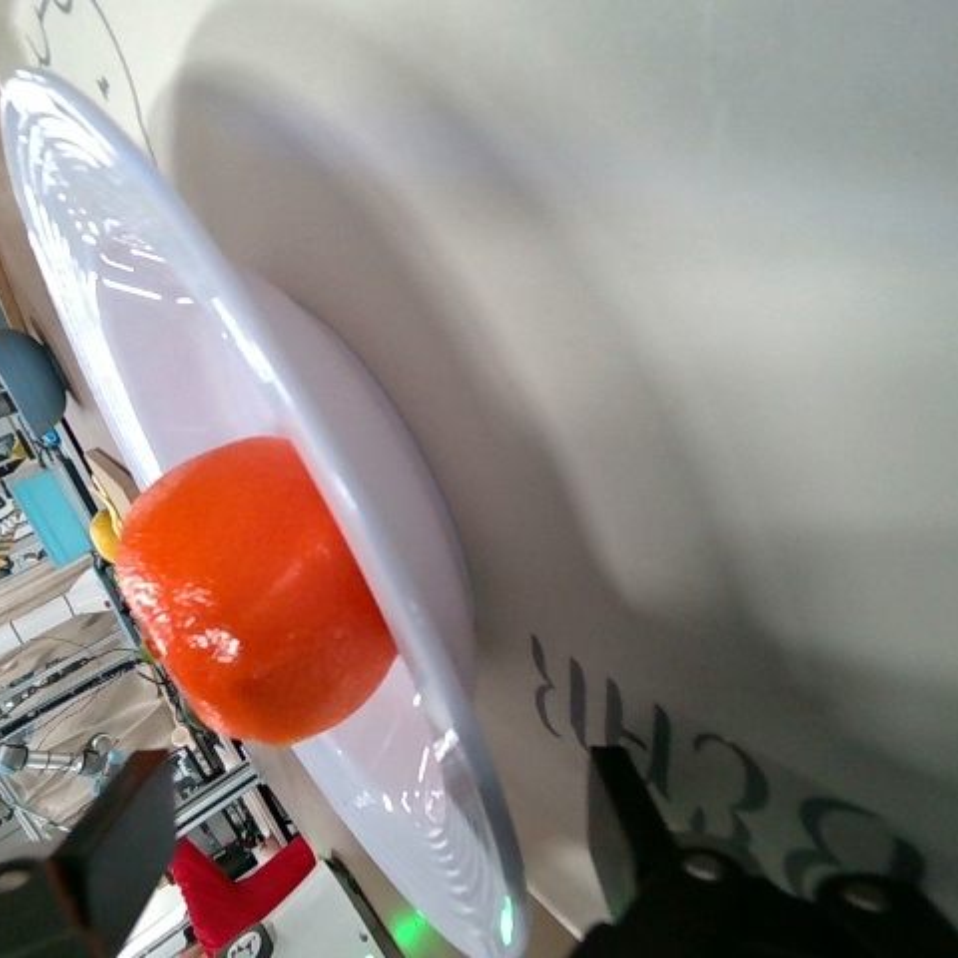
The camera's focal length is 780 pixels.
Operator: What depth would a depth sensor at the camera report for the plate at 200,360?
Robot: approx. 0.229 metres
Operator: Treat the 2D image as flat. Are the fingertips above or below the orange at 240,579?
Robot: below
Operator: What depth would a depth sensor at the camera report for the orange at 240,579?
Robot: approx. 0.167 metres
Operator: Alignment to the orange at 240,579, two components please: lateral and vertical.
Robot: left by 0.031 metres, then up by 0.038 metres
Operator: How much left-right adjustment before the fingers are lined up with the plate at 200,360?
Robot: left by 0.058 metres
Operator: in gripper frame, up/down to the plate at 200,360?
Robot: up by 0.088 metres
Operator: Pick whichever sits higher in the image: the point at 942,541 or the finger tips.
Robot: the point at 942,541
